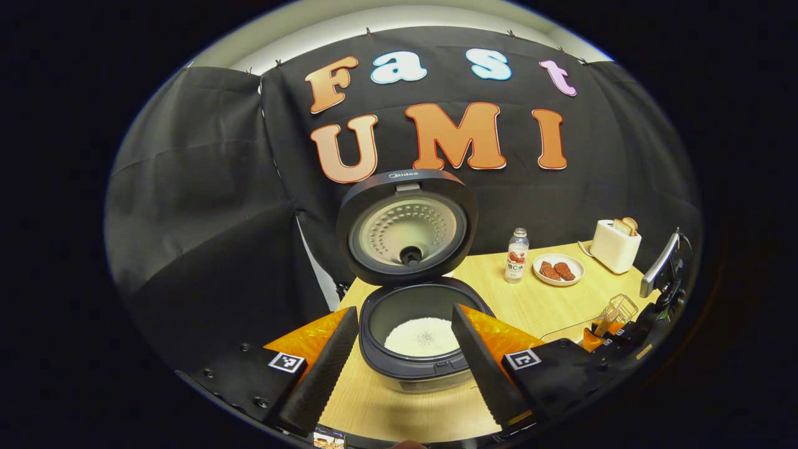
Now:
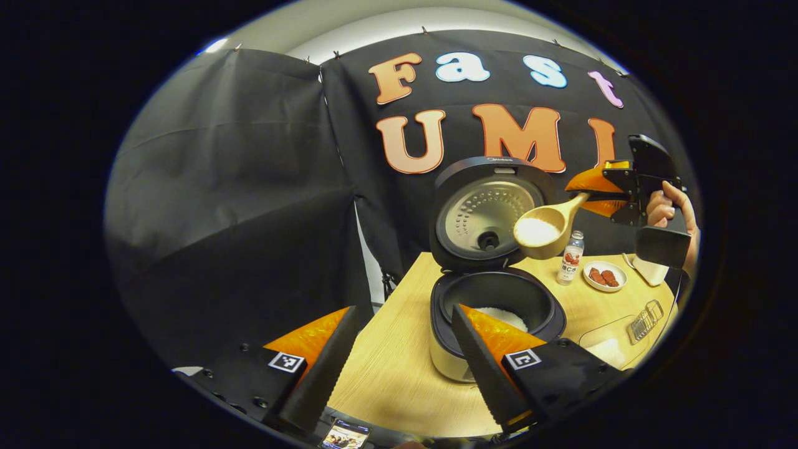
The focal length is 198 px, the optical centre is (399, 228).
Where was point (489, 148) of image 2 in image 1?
[423, 150]
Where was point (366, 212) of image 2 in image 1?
[309, 225]
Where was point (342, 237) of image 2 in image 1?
[288, 252]
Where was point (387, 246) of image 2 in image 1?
[335, 256]
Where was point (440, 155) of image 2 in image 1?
[374, 161]
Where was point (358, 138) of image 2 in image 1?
[295, 149]
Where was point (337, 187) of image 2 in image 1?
[277, 202]
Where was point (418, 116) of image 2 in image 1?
[350, 123]
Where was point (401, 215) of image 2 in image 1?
hidden
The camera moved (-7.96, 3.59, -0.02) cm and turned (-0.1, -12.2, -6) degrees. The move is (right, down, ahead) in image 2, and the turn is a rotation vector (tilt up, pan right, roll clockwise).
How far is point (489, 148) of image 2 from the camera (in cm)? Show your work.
In image 1: (423, 150)
Lens distortion: too large to triangulate
Estimated depth ≈ 64.3 cm
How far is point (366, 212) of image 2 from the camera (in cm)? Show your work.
In image 1: (309, 225)
Lens distortion: small
Without the rotation = (309, 225) rotated by (0.1, 12.2, 6) degrees = (357, 218)
Parallax in x = 357 - 366 = -9 px, too small to triangulate
Estimated depth ≈ 105.5 cm
